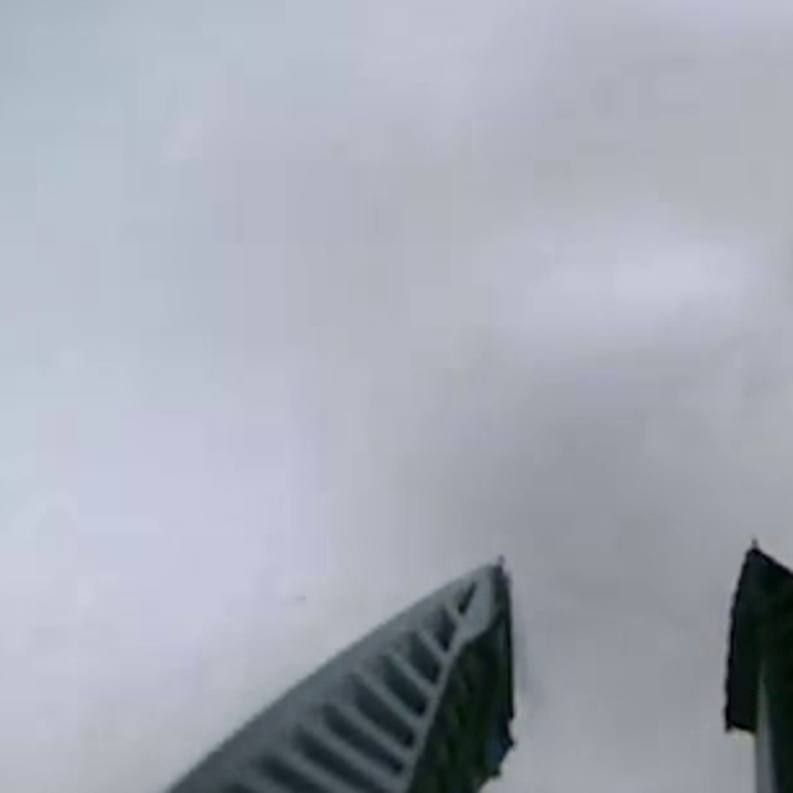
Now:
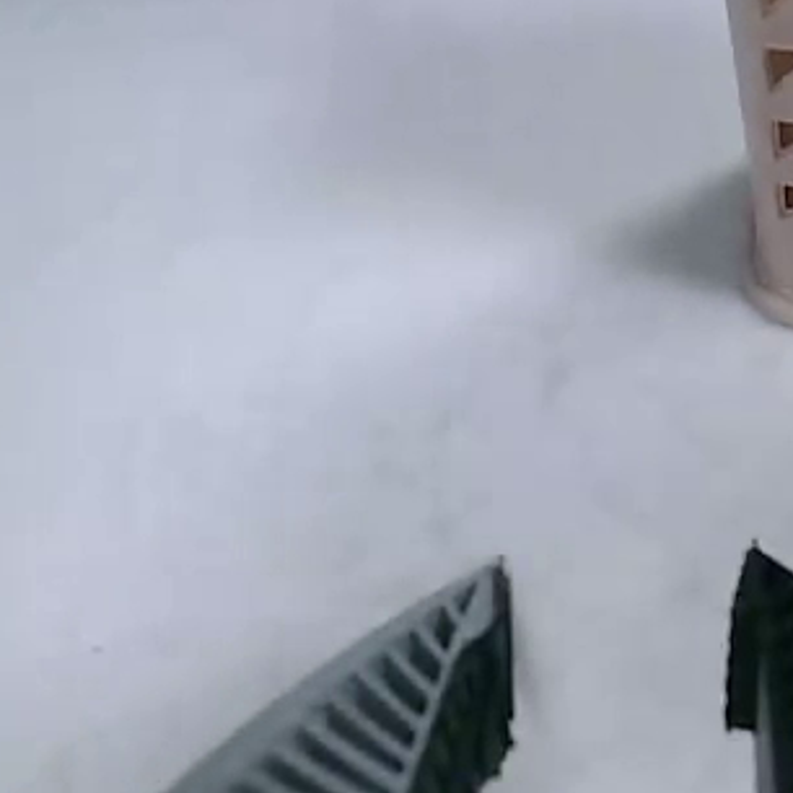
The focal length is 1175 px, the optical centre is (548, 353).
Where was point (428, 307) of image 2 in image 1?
[626, 305]
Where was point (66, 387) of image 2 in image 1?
[268, 346]
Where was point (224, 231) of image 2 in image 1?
[425, 211]
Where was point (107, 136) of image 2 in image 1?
[314, 107]
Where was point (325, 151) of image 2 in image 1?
[527, 142]
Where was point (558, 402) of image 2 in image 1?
[755, 414]
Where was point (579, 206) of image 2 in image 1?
[784, 219]
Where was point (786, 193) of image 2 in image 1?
out of view
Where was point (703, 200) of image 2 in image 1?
out of view
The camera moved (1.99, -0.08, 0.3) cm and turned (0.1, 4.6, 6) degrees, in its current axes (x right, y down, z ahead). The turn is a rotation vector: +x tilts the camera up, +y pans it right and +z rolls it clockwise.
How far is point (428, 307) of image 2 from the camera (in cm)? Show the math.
Match in image 1: (626, 305)
Lens distortion: small
Corrected for the turn = (626, 305) rotated by (-0.1, -4.6, -6) degrees = (526, 304)
Shift in x = 526 − 428 = 98 px
Pixels from centre = 526 − 548 = -22 px
Depth = (focal length × move right − pixels from centre × move ahead) ÷ shift = (1175 × 1.99 − (-22) × 0.3) ÷ 98 = (2338.25 − (-6.6)) ÷ 98 = 2344.85 ÷ 98 = 23.9 cm
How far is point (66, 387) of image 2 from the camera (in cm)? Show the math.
Match in image 1: (268, 346)
Lens distortion: small
Corrected for the turn = (268, 346) rotated by (-0.1, -4.6, -6) degrees = (167, 383)
Shift in x = 167 − 66 = 101 px
Pixels from centre = 167 − 548 = -381 px
Depth = (focal length × move right − pixels from centre × move ahead) ÷ shift = (1175 × 1.99 − (-381) × 0.3) ÷ 101 = (2338.25 − (-114.3)) ÷ 101 = 2452.55 ÷ 101 = 24.3 cm
